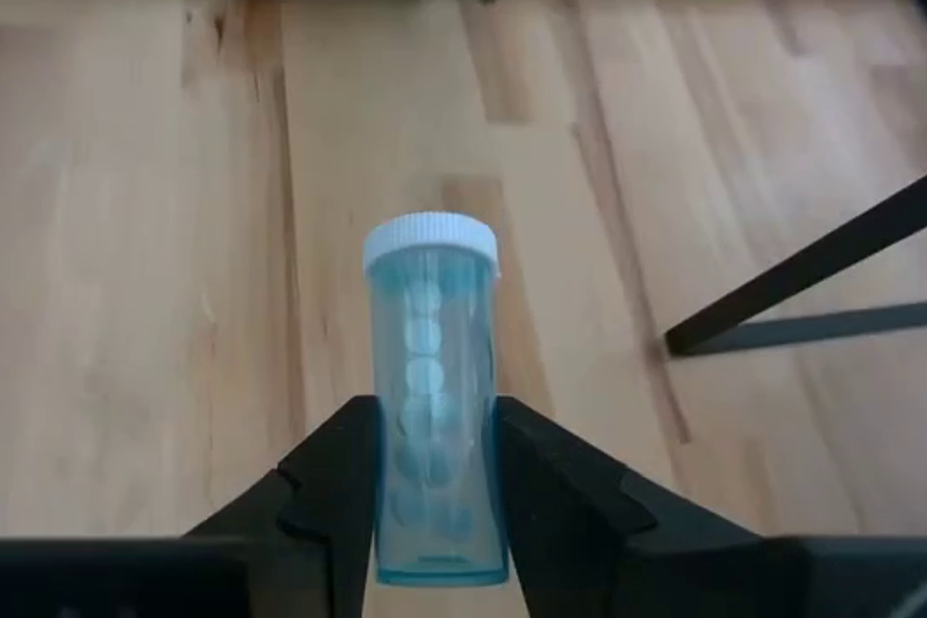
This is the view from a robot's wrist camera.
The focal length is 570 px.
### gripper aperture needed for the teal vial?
2.0 cm

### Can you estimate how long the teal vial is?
5.9 cm

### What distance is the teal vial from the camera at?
9.2 cm

